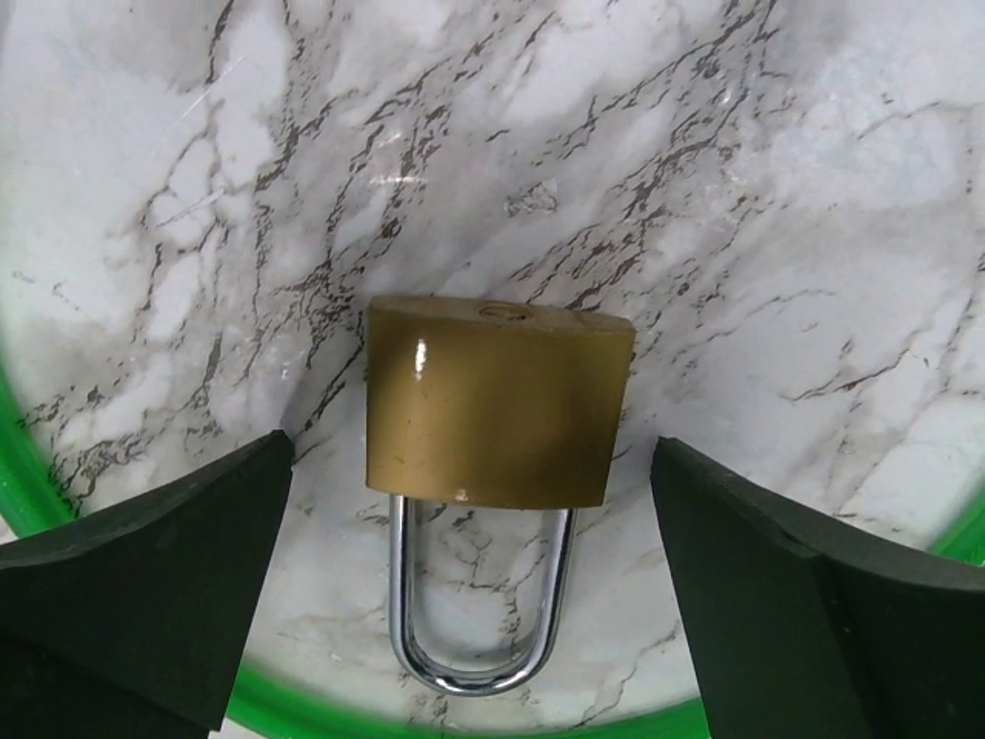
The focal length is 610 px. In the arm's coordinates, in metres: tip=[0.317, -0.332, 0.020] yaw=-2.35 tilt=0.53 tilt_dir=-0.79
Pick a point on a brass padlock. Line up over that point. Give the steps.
Brass padlock: at (494, 399)
Where the gripper would land: (470, 452)
Error right in the picture ≈ 0.006 m
Error up in the picture ≈ 0.020 m
Picture right, in the arm's axes = (cos(yaw), sin(yaw)) = (cos(-2.35), sin(-2.35)) = (-0.703, -0.711)
Picture up, in the arm's axes = (-sin(yaw), cos(yaw)) = (0.711, -0.703)
Move = error right × picture right + error up × picture up = 0.006 × (-0.703, -0.711) + 0.020 × (0.711, -0.703) = (0.010, -0.018) m
Goal = tip + move = (0.317, -0.332) + (0.010, -0.018) = (0.327, -0.350) m
Length of the move = √(0.010² + (-0.018)²) = 0.021 m
Already lined up (within 0.02 m)? 0.021 ≥ 0.02, so no
